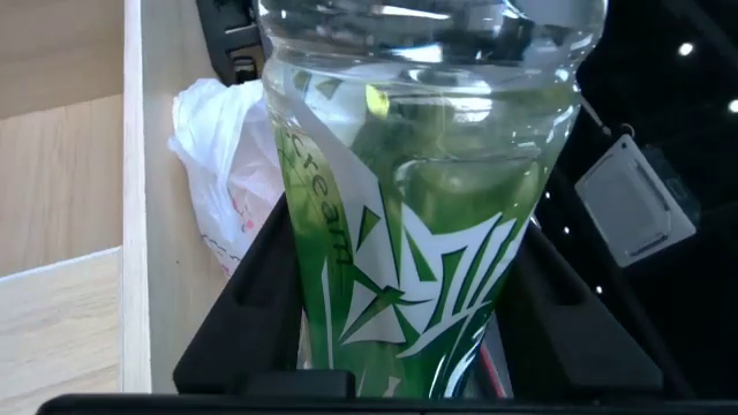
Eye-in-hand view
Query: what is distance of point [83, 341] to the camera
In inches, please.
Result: 9.7 in
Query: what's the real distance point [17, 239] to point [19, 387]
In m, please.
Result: 0.945 m
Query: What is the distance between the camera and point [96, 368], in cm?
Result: 23.7 cm
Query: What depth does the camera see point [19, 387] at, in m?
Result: 0.237 m
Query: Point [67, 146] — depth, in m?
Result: 1.060 m
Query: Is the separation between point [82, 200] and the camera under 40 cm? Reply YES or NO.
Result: NO
